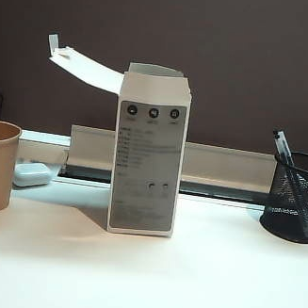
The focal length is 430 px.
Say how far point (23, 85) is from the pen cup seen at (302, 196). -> 468 millimeters
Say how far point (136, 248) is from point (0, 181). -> 176 millimeters
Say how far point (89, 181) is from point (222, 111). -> 254 millimeters
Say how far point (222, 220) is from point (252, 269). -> 111 millimeters
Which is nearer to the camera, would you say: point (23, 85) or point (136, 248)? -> point (136, 248)
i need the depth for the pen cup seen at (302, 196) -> 546 millimeters
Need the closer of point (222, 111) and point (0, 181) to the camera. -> point (0, 181)
